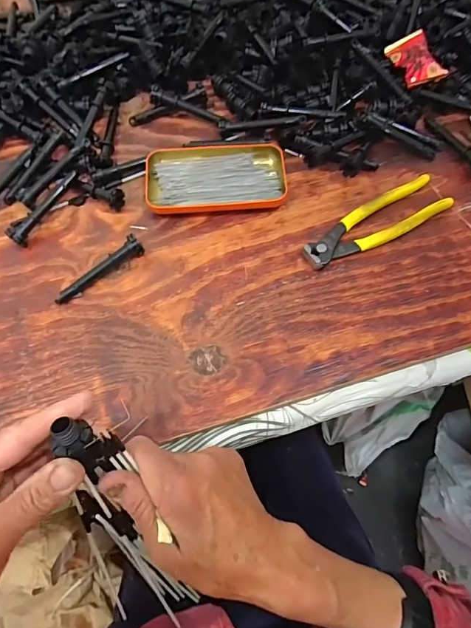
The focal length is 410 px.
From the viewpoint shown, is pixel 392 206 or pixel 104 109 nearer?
pixel 392 206

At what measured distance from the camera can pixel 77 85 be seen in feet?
1.593

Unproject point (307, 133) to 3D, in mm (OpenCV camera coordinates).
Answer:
(81, -203, 469)

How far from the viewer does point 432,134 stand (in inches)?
19.31

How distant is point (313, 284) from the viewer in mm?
402

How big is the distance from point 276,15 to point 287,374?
0.452m

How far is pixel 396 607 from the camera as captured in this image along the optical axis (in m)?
0.283

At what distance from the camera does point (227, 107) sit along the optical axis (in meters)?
0.495

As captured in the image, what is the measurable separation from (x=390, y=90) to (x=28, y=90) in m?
0.415

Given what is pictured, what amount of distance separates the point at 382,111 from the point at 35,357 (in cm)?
45.6

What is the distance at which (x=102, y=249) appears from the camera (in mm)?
425

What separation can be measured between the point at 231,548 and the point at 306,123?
43.1cm

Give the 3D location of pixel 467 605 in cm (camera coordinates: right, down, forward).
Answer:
(17.8, 22.3, 30.7)

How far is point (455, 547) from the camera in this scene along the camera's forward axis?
2.830 ft

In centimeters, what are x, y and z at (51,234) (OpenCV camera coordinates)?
(-18.9, -8.1, 43.1)

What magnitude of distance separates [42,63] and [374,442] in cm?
86.6

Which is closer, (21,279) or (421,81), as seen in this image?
(21,279)

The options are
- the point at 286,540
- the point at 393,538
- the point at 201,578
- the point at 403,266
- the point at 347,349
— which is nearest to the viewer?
the point at 201,578

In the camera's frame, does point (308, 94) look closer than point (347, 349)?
No

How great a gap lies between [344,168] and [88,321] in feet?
1.003

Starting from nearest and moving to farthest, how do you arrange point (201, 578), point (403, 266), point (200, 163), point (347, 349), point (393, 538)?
point (201, 578)
point (347, 349)
point (403, 266)
point (200, 163)
point (393, 538)

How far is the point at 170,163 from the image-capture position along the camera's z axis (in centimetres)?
45.5

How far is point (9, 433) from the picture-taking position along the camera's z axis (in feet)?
0.787
